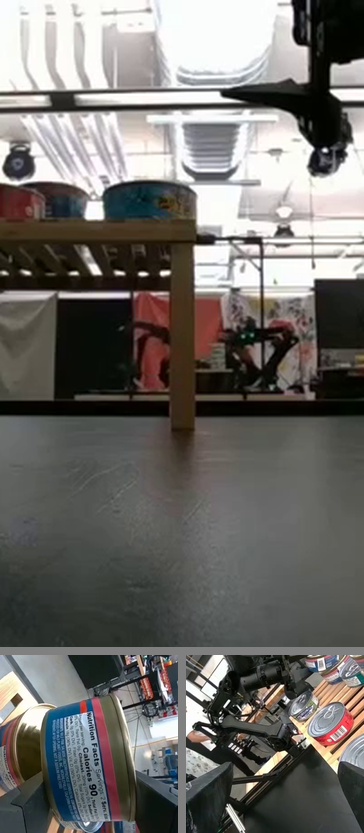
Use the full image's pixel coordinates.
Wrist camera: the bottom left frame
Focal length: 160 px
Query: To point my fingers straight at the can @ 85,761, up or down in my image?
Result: up
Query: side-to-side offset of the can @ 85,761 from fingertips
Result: left: 4mm
